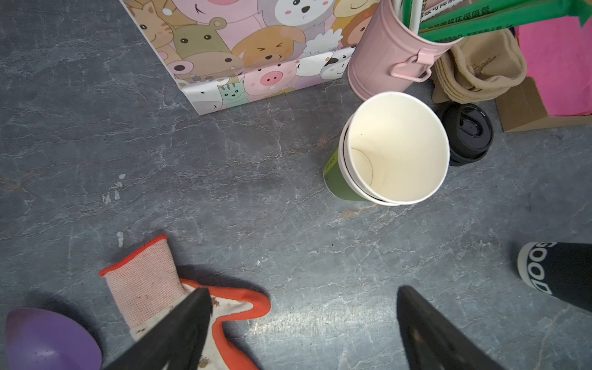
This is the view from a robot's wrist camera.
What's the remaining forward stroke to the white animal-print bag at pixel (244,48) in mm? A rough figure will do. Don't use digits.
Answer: one hundred fifty-four millimetres
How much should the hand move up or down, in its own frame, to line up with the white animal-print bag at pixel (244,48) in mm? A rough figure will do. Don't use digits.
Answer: one hundred five millimetres up
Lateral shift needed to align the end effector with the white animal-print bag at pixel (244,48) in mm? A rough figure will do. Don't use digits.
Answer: forty-nine millimetres to the left
